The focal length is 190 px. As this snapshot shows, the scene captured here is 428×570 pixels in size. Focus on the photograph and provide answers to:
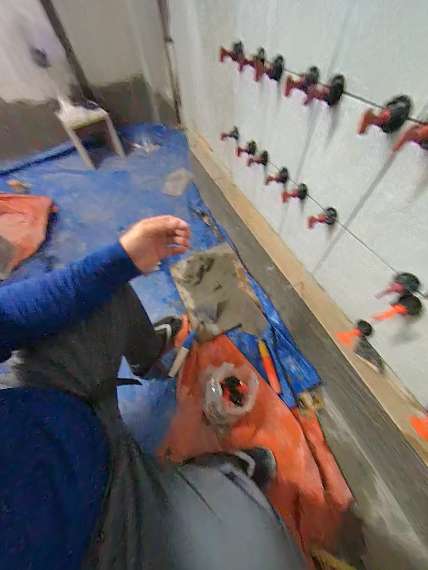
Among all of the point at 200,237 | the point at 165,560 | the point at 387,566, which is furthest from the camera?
the point at 200,237

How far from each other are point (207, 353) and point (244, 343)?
0.507 ft

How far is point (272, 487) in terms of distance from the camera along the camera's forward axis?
1.807 feet

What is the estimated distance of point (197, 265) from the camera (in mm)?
950

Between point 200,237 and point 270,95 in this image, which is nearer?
point 270,95

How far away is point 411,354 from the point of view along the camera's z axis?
309 mm

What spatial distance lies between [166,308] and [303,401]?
24.98 inches

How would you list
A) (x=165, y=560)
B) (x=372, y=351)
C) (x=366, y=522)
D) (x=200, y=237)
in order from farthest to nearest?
(x=200, y=237)
(x=366, y=522)
(x=372, y=351)
(x=165, y=560)

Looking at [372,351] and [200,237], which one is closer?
[372,351]

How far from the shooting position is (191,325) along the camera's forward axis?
79.1 centimetres

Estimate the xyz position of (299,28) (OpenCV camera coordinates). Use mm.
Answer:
(160, -477, 357)

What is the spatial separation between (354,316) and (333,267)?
0.347 feet

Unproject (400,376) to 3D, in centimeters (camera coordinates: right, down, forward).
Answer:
(33.1, 16.3, 34.1)

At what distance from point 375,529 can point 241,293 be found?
0.75 meters

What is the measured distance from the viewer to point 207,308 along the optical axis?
0.82m

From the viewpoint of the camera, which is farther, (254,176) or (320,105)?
(254,176)

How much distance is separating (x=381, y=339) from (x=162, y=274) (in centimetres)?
84.4

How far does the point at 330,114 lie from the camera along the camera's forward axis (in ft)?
0.96

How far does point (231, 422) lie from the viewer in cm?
61.4

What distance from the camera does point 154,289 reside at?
93.0cm

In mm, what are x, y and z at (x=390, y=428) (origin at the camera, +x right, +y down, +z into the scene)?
(395, 321, 429)

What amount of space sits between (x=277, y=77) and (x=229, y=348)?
0.76 metres

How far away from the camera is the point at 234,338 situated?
779 mm
